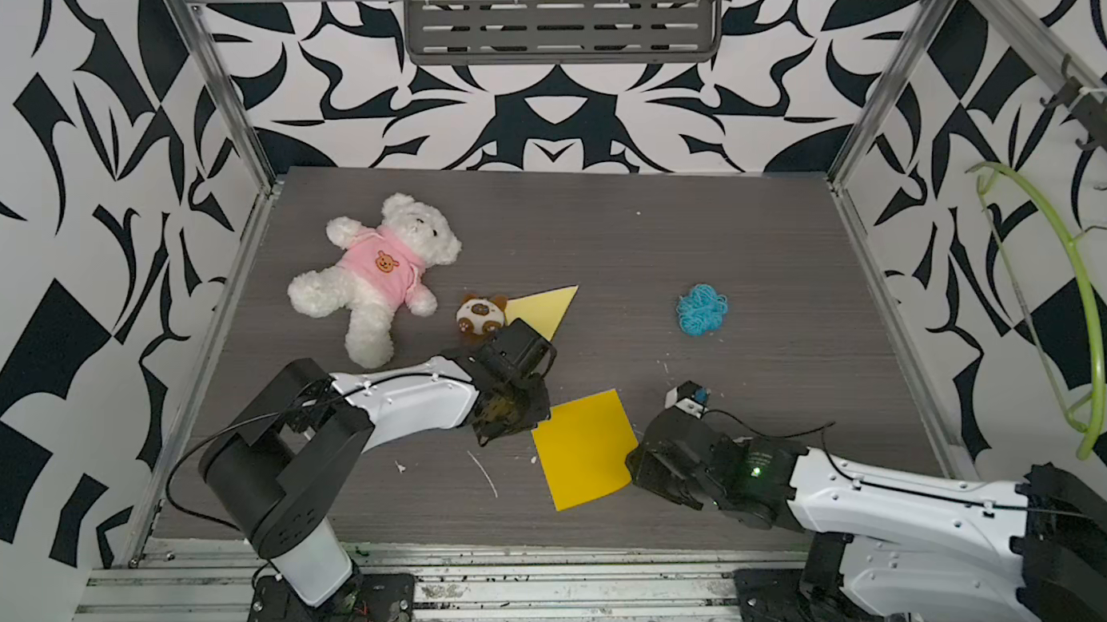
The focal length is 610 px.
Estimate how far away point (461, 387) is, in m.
0.622
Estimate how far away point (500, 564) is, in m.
0.795
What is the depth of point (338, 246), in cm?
98.3
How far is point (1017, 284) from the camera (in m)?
0.788
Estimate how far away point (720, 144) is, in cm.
122.5
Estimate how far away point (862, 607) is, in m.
0.631
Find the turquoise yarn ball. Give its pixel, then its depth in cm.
(700, 311), 99.9 cm
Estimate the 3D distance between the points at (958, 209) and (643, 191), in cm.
53.3
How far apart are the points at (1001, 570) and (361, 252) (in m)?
0.853
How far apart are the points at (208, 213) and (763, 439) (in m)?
0.959
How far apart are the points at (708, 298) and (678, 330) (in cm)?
7.8
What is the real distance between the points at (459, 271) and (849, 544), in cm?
69.6
